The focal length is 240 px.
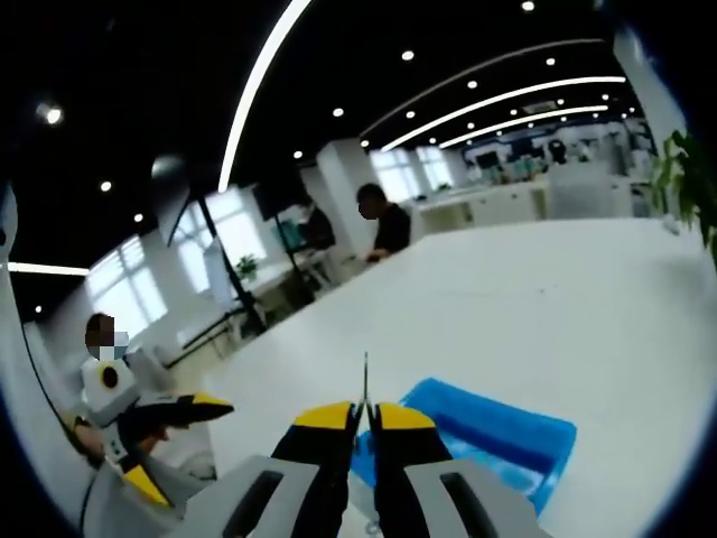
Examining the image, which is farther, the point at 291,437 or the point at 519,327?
the point at 519,327

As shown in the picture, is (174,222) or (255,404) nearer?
(255,404)

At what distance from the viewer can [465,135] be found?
4.41m

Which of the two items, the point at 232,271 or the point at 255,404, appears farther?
the point at 232,271

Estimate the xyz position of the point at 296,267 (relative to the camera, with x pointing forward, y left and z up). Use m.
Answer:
(1.892, 0.536, 0.155)

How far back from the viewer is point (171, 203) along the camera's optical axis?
0.62 meters

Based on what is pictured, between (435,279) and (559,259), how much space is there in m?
0.34

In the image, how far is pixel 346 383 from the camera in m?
0.36

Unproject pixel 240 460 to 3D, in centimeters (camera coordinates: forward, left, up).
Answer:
(24.3, 17.7, -25.3)

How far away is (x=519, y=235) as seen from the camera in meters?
0.68

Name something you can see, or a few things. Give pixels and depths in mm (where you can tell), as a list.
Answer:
- tweezers (364, 382)
- container (494, 430): 167 mm

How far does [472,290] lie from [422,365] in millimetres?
238

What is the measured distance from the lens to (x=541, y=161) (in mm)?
3193

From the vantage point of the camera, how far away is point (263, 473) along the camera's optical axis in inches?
1.75

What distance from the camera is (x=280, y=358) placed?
520 millimetres

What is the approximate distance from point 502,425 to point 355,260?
4.30 meters

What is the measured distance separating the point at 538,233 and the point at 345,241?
3.99 metres

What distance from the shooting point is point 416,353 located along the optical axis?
36.5cm
